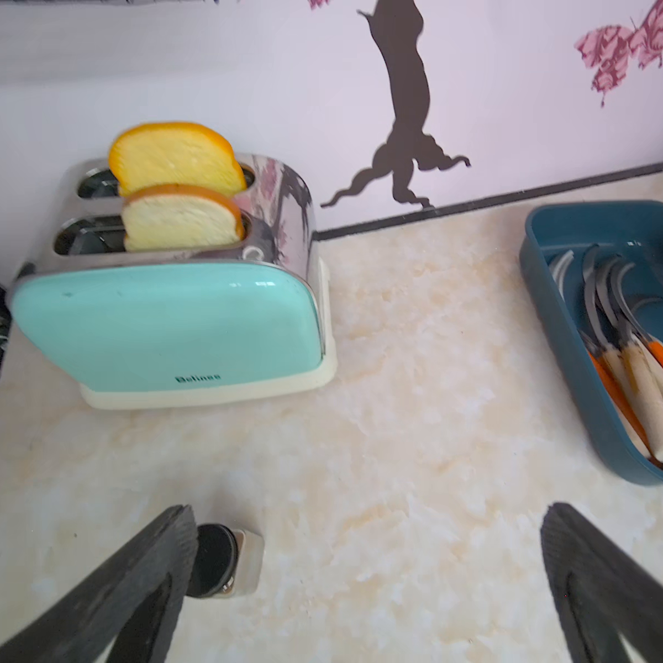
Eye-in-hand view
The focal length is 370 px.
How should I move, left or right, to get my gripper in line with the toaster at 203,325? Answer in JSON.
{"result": "left"}
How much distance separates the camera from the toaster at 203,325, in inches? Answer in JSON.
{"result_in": 11.9}
